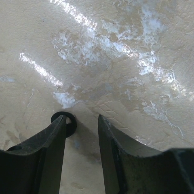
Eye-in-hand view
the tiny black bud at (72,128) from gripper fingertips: 0.019 meters
